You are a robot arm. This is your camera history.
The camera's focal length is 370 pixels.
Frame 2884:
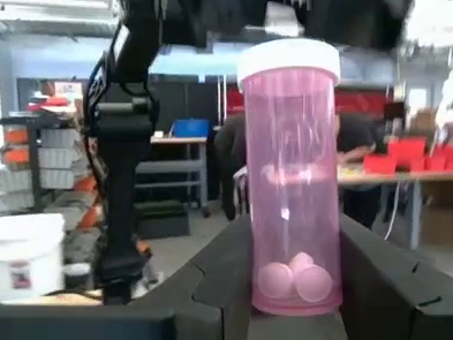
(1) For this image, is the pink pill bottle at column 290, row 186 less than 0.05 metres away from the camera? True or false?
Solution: False.
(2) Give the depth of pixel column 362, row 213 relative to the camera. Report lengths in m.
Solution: 3.5 metres.
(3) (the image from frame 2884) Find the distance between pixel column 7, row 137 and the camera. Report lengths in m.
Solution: 2.4 metres.
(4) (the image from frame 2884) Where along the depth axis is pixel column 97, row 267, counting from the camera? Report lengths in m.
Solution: 0.6 metres.
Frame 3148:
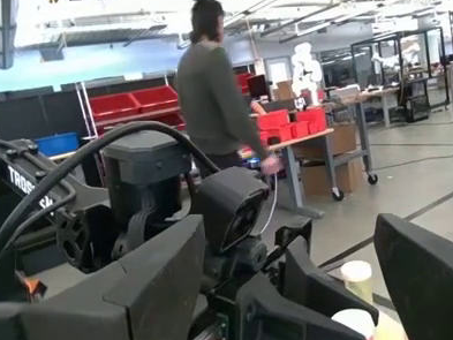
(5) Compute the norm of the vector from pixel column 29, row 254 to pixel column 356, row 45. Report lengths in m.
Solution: 4.7 metres.
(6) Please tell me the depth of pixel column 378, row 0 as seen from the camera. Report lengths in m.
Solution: 5.0 metres.
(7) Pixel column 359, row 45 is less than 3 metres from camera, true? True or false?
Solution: False.
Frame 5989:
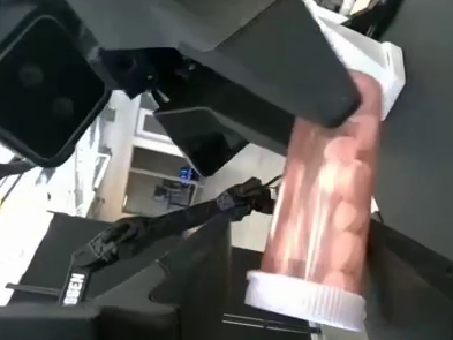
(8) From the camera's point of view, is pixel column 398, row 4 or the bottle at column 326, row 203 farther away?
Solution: Pixel column 398, row 4.
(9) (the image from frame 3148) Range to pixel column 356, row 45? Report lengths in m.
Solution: 5.2 metres.
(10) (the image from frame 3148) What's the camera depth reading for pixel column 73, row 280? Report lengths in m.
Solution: 3.2 metres.
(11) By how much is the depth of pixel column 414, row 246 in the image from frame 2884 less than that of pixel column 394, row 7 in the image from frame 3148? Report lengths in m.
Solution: 1.9 metres.
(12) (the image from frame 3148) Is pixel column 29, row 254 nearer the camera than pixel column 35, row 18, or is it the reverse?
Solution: Pixel column 29, row 254.
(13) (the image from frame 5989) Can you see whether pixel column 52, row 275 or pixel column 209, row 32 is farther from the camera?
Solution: Pixel column 52, row 275.
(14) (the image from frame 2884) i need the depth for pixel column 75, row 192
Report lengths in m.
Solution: 3.0 metres.
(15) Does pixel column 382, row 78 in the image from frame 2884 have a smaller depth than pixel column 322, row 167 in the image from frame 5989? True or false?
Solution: False.
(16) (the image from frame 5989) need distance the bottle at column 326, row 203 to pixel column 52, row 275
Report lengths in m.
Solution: 2.3 metres.
